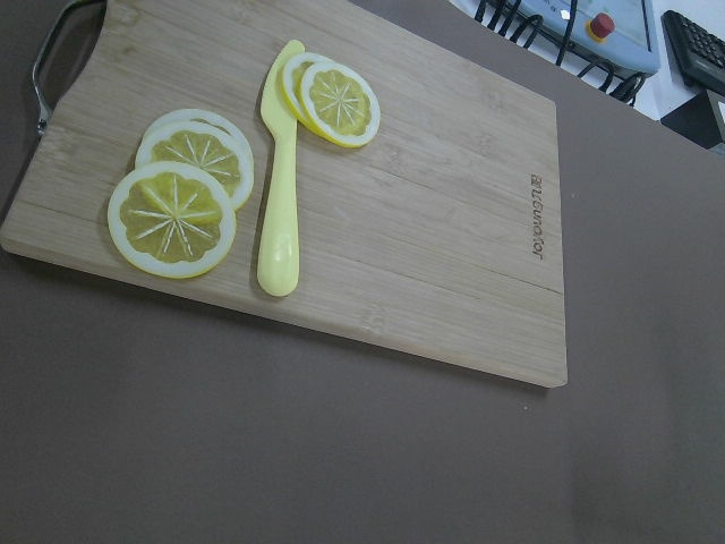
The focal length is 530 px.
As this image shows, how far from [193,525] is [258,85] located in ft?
0.792

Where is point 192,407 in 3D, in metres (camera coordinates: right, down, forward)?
(-0.084, 0.065, 0.259)

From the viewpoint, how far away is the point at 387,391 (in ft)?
1.006

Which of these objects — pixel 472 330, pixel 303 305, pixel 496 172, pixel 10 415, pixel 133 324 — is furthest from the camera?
pixel 496 172

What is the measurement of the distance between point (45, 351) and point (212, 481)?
0.319 ft

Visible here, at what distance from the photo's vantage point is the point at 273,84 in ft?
1.032

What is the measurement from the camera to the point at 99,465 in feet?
0.770

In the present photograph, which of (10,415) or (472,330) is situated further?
(472,330)

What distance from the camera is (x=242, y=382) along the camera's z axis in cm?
27.3

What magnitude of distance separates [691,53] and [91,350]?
0.898 m

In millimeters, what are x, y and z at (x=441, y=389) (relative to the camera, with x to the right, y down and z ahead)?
(48, 70, 322)

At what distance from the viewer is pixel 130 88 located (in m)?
0.280

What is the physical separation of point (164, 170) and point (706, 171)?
53.2cm

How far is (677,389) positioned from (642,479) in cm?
8.8

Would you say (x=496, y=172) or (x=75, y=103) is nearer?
(x=75, y=103)

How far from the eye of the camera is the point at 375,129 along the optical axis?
337mm

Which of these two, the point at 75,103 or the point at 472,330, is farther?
the point at 472,330

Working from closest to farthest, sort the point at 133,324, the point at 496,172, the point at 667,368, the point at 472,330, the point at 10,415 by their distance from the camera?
the point at 10,415
the point at 133,324
the point at 472,330
the point at 496,172
the point at 667,368

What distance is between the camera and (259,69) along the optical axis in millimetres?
321

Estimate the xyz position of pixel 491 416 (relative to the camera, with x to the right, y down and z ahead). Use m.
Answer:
(0.080, 0.089, 0.331)

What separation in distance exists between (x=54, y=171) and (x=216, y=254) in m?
0.084

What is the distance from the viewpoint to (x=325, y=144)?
324 millimetres

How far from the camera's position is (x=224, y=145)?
284mm
